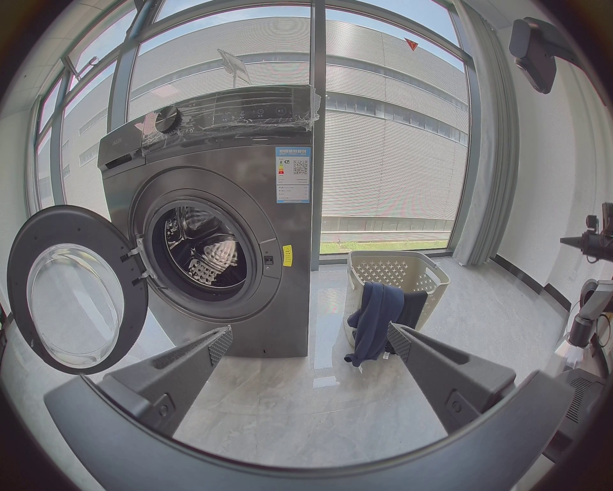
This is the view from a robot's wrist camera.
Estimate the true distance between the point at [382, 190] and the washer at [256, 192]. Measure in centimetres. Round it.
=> 109cm
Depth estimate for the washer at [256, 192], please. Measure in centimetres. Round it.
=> 32cm
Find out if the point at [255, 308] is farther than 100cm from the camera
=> no
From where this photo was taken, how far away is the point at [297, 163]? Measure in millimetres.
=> 298mm
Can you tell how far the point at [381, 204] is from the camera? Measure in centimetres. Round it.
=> 118cm
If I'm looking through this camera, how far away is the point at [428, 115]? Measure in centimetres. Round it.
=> 88cm
